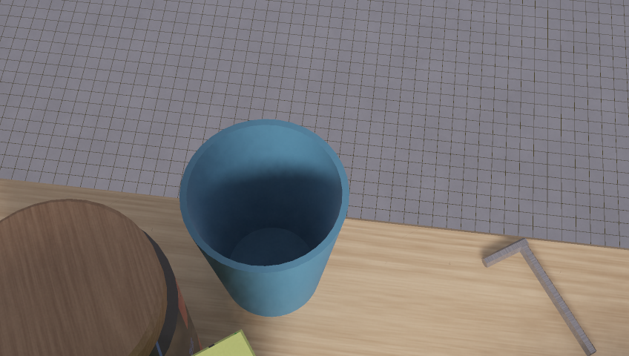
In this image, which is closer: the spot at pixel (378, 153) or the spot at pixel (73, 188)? The spot at pixel (73, 188).
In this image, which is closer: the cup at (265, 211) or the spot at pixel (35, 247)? The spot at pixel (35, 247).
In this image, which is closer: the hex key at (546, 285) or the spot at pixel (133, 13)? The hex key at (546, 285).
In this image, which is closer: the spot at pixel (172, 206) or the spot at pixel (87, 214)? The spot at pixel (87, 214).
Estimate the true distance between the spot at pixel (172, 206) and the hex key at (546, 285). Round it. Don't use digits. Twenty centimetres.
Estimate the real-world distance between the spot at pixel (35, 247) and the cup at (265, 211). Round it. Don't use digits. Fifteen centimetres.
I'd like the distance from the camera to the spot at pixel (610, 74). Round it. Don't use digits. One hundred fifty centimetres.
